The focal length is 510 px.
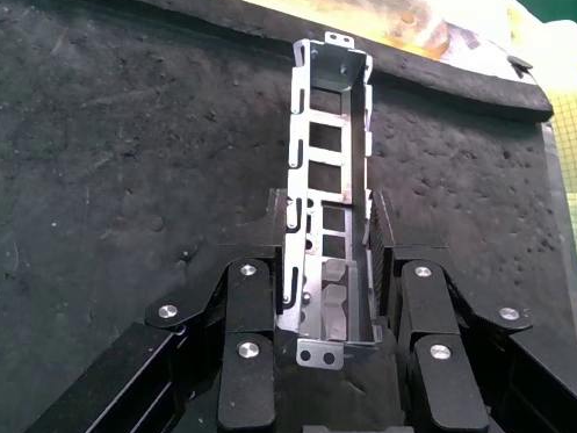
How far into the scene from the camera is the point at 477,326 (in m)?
0.105

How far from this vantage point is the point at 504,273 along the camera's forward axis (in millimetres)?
224

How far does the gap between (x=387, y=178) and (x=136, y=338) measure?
15.5 cm

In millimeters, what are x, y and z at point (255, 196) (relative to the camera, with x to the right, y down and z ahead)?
(-13, -8, 206)

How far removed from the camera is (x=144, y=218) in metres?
0.188

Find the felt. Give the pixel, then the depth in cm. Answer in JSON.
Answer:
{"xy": [19, 174], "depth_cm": 18.2}

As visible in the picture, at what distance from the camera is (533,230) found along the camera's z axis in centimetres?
24.1

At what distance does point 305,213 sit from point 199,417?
0.071 meters

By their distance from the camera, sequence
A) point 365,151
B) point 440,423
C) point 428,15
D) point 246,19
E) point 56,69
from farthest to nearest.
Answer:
point 428,15 > point 246,19 > point 56,69 > point 365,151 > point 440,423

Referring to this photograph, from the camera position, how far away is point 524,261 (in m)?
0.231

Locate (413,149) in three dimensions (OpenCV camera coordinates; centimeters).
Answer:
(6.0, -3.2, 24.1)

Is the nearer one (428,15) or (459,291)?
(459,291)

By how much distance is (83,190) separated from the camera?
0.186m

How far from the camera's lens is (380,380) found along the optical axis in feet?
0.614

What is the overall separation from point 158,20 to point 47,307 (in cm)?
13.8

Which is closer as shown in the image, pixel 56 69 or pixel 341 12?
pixel 56 69

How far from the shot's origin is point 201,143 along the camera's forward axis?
0.210m

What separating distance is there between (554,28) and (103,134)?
0.447 metres
